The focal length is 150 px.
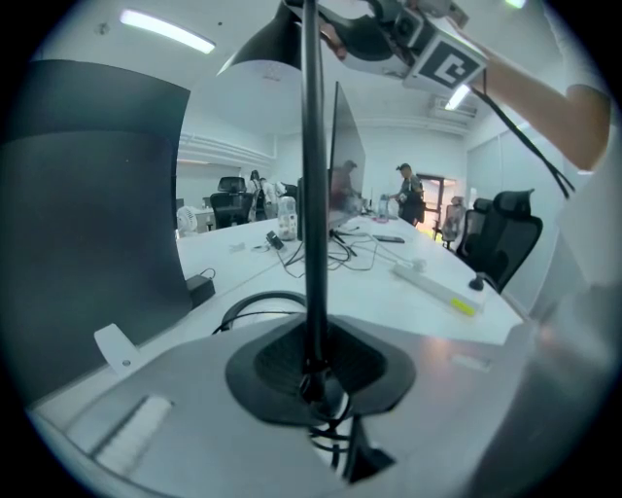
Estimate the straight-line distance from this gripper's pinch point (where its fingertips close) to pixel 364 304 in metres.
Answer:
0.174

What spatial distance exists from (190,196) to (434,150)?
19.239ft

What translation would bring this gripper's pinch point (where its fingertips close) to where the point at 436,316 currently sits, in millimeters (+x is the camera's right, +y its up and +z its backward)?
(215, -74, -92)

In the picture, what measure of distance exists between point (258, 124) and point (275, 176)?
162.1 cm

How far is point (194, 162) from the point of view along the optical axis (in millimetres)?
2502

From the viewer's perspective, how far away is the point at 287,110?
297.7 cm

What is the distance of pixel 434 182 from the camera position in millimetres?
2914

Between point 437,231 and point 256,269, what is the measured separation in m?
4.058

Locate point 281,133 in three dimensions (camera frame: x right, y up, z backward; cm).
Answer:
(-95.6, 343.2, -380.7)

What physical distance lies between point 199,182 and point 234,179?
2124mm

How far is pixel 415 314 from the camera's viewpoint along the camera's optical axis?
215 mm

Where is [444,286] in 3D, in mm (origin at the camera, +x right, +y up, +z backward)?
(272, -84, -237)

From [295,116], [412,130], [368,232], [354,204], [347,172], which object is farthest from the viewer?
[295,116]

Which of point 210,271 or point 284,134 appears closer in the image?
point 210,271

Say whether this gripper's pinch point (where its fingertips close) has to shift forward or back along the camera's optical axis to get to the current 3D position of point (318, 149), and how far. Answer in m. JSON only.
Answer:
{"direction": "back", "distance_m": 0.039}

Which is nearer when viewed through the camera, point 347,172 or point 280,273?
point 280,273

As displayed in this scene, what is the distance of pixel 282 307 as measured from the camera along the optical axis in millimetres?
233

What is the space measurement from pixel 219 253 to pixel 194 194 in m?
3.419

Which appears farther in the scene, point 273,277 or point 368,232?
point 368,232

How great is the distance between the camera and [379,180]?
3.293 m

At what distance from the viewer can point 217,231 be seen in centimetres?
78.2

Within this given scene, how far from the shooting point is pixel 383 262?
43.9 centimetres

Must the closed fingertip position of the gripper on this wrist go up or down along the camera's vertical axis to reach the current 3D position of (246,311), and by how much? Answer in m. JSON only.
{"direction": "down", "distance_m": 0.055}

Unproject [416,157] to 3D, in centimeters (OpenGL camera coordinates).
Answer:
(255.0, 218.3, -284.1)

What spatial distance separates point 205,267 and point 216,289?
5.12 inches

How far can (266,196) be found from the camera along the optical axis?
11.845 feet

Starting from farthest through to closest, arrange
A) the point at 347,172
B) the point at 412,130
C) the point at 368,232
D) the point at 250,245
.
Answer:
the point at 412,130
the point at 368,232
the point at 250,245
the point at 347,172
